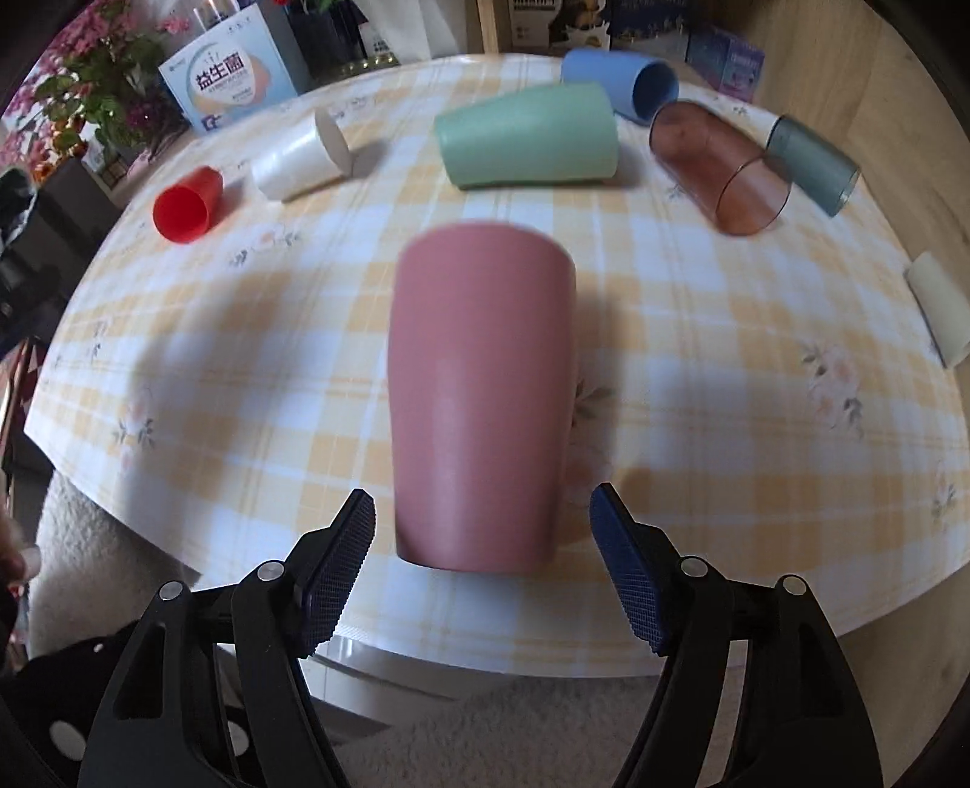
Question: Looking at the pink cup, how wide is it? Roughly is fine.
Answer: roughly 6 centimetres

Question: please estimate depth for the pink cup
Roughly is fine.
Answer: roughly 11 centimetres

